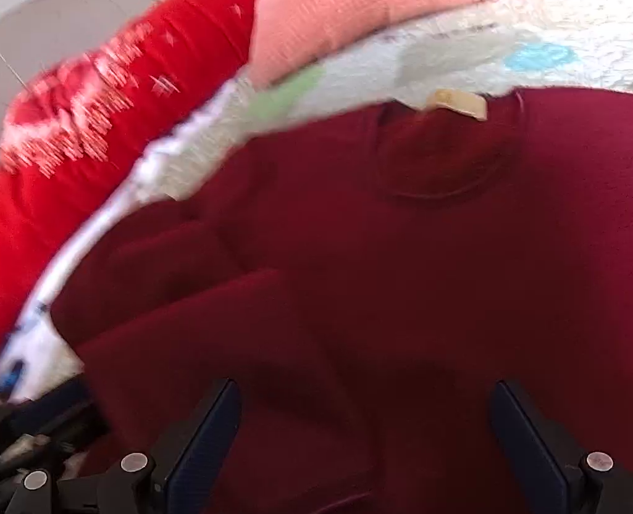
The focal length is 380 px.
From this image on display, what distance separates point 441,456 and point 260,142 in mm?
254

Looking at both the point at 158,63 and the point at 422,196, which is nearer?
the point at 422,196

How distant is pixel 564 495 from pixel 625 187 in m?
0.139

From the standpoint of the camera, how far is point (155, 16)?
48.0cm

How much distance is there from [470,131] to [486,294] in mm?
111

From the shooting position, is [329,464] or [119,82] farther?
[119,82]

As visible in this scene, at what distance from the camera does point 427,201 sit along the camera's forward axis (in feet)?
0.588

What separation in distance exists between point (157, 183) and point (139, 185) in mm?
75

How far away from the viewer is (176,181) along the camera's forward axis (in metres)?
0.378

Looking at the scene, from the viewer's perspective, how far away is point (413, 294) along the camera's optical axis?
151 mm

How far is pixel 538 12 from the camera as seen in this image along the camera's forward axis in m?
0.264

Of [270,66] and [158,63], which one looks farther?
[158,63]

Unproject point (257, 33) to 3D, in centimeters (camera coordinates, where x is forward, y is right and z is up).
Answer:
(38.8, -7.5, 26.1)

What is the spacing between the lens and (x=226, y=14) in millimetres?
494

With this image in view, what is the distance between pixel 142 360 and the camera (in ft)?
0.430

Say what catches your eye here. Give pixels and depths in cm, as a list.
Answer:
- sweater (481, 290): 13.6 cm

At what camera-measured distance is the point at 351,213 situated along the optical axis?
0.650 feet

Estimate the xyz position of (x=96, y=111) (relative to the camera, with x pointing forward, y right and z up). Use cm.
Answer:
(42.7, -30.0, 19.8)
